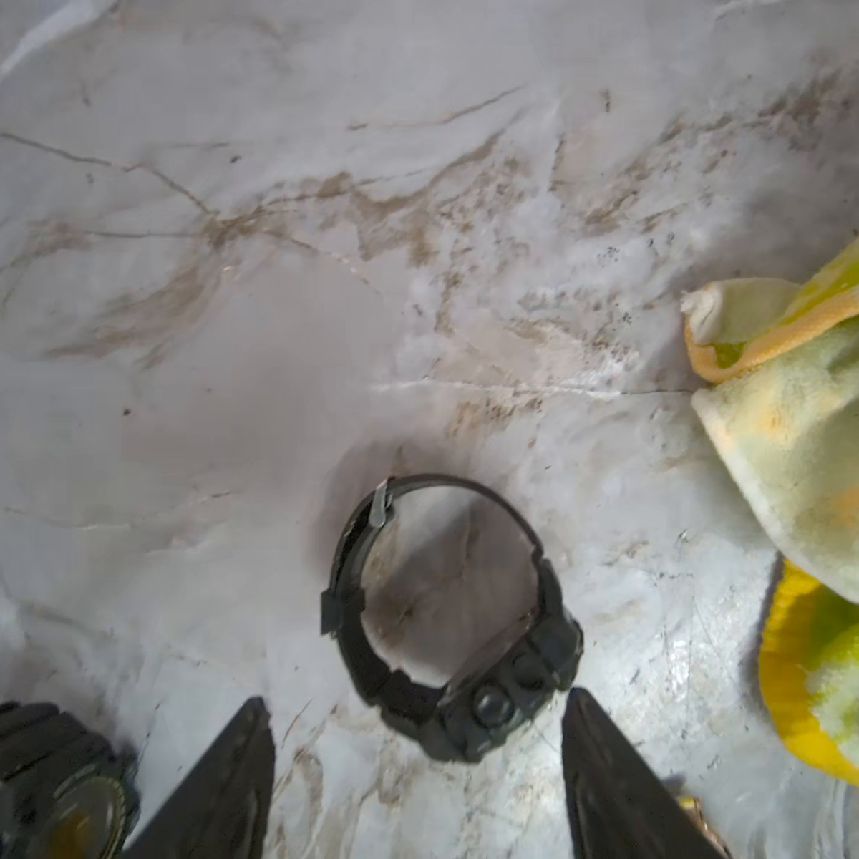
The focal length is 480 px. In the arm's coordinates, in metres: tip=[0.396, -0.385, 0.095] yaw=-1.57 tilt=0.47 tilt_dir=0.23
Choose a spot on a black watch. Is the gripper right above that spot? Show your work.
Black watch: at (460, 720)
Where the gripper would land: (431, 590)
Offset right in the image ~ 0.010 m
Offset up in the image ~ -0.017 m
Image right, in the arm's axes = (cos(yaw), sin(yaw)) = (cos(-1.57), sin(-1.57)) = (0.001, -1.000)
Image up, in the arm's axes = (-sin(yaw), cos(yaw)) = (1.000, 0.001)
Move = offset right * image right + offset up * image up = 0.010 * (0.001, -1.000) + (-0.017) * (1.000, 0.001) = (-0.017, -0.010) m
New position = tip + move = (0.396, -0.385) + (-0.017, -0.010) = (0.379, -0.395) m
Length of the move = sqrt((-0.017)**2 + (-0.010)**2) = 0.01972 m
Lined up (within 0.02 m)? 0.01972 < 0.02, so yes
